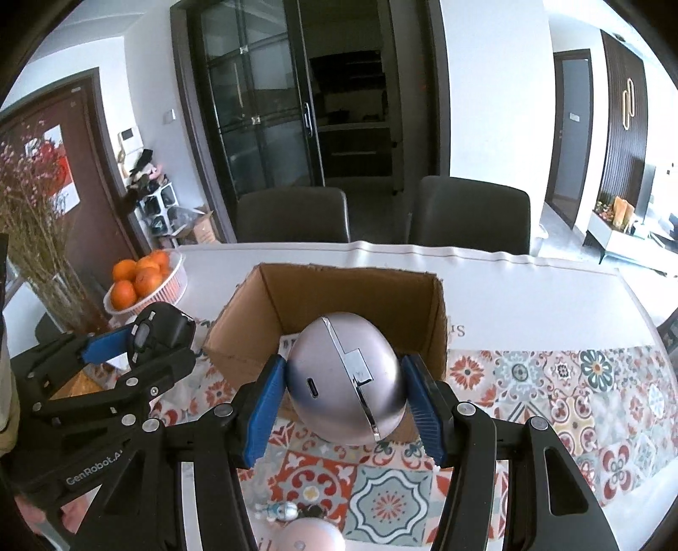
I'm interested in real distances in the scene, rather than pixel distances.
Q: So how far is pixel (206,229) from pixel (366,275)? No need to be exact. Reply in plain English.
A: About 1743mm.
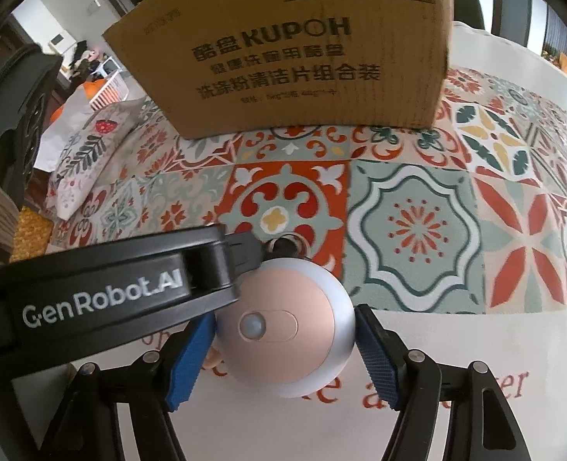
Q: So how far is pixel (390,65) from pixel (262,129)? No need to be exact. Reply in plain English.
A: About 123mm.
